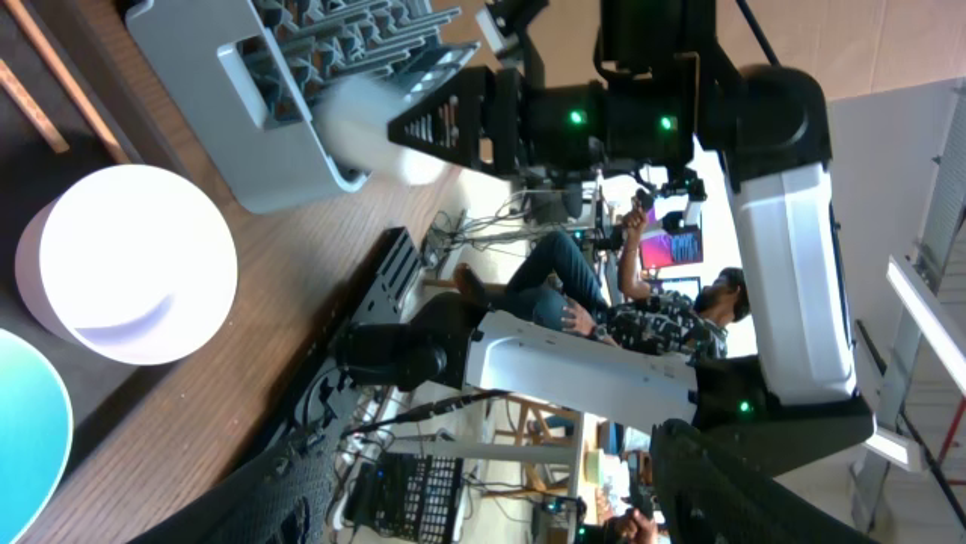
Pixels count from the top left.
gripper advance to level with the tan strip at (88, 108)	24.5 centimeters
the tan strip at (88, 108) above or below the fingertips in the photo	above
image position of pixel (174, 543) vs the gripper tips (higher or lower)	lower
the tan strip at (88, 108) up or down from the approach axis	up
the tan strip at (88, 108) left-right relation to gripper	left
